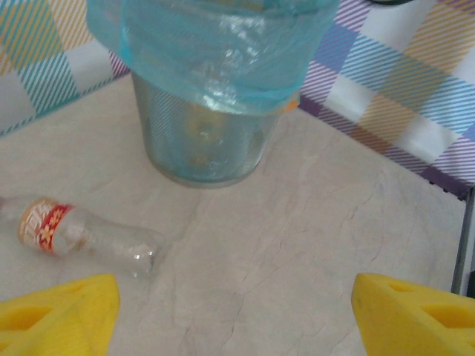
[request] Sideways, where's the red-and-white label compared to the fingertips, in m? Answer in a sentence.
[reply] The side offset from the fingertips to the red-and-white label works out to 0.224 m left.
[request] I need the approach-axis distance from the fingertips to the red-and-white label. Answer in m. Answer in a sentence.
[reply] Along where the gripper points, the separation between its tips and the red-and-white label is 0.216 m.
